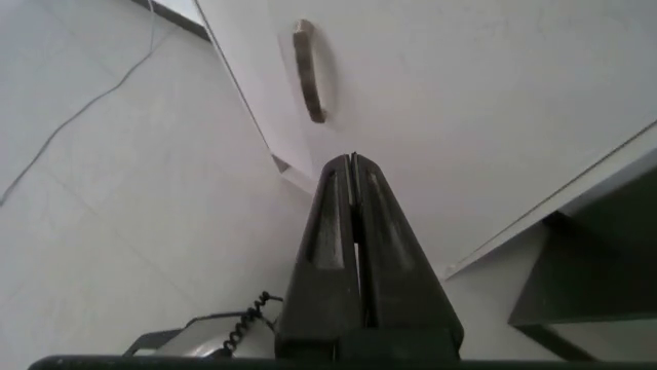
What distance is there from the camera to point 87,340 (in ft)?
3.119

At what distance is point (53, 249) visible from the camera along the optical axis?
1054 millimetres

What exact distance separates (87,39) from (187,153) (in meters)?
0.846

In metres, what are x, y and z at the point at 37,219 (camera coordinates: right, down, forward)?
(-0.953, 0.114, 1.105)

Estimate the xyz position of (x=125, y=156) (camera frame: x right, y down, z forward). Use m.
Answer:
(-0.678, -0.095, 1.136)

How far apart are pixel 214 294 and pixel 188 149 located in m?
0.471

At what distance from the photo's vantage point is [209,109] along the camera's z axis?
1152mm

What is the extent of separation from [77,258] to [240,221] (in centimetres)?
53.7

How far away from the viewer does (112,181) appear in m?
1.113

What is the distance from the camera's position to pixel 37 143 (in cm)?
124.0

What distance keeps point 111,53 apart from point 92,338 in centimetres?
108.3

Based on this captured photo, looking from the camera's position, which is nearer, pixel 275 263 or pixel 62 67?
pixel 275 263

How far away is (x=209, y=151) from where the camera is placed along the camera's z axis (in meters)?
1.075

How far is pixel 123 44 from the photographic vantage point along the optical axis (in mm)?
1371

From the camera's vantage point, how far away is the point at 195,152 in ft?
3.556
